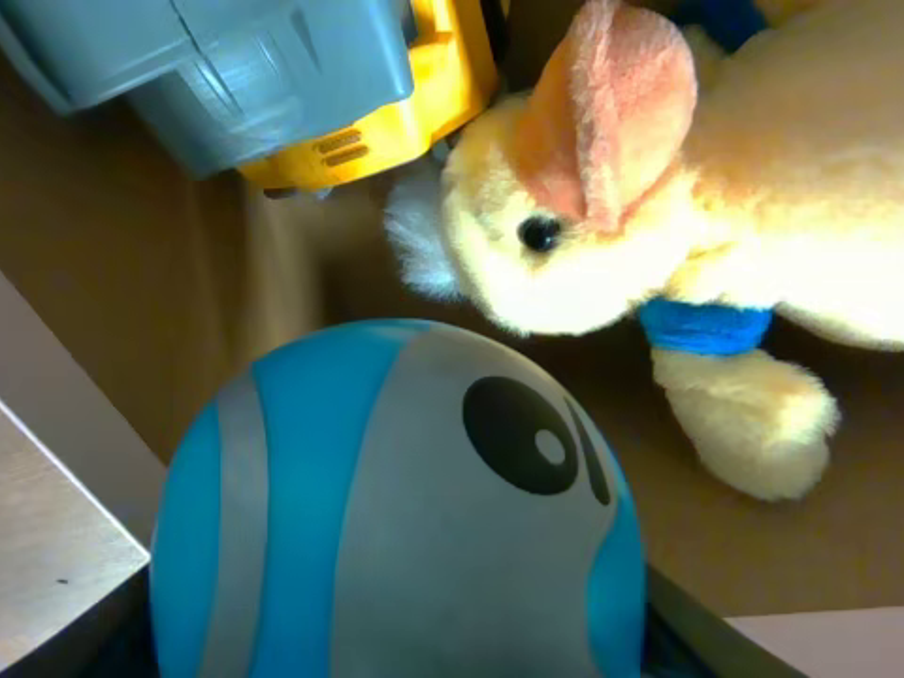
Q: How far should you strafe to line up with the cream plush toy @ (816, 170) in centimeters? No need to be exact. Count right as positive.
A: +7
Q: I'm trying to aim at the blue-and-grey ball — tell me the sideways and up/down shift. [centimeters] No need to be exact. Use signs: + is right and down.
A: [+0, -3]
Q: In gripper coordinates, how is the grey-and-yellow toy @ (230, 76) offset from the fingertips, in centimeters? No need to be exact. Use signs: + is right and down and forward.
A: [-2, -7, +1]
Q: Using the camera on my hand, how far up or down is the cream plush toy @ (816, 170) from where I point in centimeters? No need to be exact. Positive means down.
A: -5
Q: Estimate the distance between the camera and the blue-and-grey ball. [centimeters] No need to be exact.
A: 6
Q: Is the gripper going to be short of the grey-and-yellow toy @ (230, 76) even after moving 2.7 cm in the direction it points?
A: no
